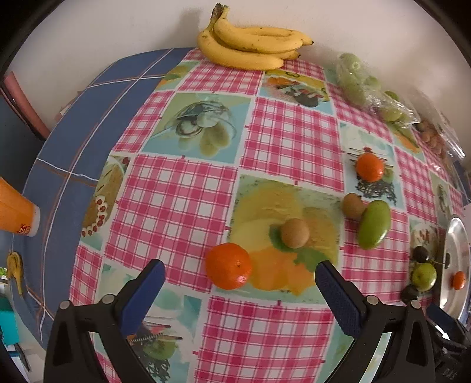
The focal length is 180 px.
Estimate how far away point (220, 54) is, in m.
0.230
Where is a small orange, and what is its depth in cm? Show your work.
Location: (228, 262)
Endpoints: (206, 270), (251, 261)
Size in the image = √((251 − 206)² + (270 − 261)²) = 46 px
Actual size ≈ 3.4 cm
Distance = focal length × actual size / size in the image = 180 × 3.4 / 46 = 13.3 cm
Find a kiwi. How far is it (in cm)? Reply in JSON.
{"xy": [353, 208], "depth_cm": 15.4}
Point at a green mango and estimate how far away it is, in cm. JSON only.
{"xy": [375, 224], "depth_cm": 13.8}
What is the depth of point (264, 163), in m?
0.186
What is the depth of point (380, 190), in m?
0.185
